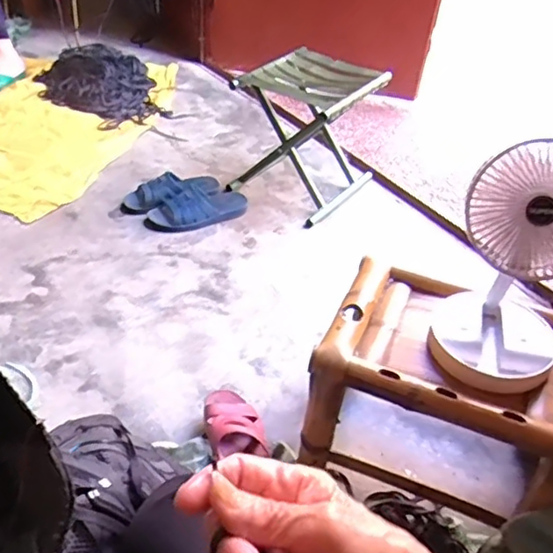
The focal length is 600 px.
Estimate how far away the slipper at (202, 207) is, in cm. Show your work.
Edges: (144, 222), (244, 195)
True span parallel to the image plane ≈ 25.0 cm
Span in pixels = √((244 - 144)² + (222 - 195)²) = 104 px
Depth = focal length · true span / span in pixels = 600 · 25.0 / 104 = 144.2 cm
